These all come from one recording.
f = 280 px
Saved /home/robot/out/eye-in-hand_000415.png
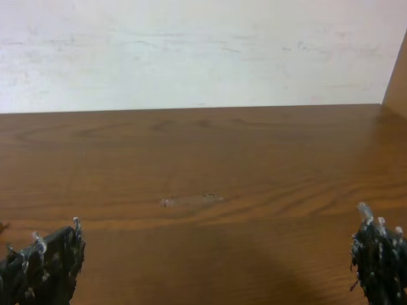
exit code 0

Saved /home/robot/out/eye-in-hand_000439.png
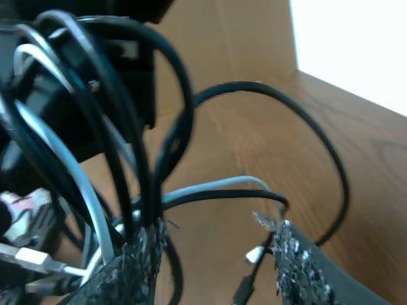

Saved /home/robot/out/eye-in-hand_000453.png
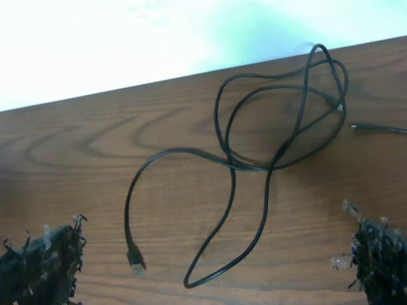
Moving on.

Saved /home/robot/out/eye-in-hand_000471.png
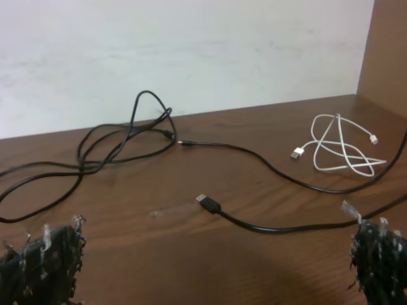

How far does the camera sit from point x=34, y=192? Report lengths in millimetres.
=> 409
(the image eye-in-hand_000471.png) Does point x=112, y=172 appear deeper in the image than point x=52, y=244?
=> yes
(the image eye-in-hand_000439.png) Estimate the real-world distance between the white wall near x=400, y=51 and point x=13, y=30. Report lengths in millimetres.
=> 604
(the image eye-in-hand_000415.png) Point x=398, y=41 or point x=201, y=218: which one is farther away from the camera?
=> point x=398, y=41
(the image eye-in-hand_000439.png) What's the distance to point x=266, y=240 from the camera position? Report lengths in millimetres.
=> 389
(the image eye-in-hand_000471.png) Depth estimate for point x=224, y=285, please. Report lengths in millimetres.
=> 267
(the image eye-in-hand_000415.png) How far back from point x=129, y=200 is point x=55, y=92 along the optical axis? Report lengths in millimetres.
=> 210
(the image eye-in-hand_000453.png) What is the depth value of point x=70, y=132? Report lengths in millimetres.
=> 478
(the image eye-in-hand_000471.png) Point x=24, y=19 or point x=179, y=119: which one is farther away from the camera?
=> point x=179, y=119
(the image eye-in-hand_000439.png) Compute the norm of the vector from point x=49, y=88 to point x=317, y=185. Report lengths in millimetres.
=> 430
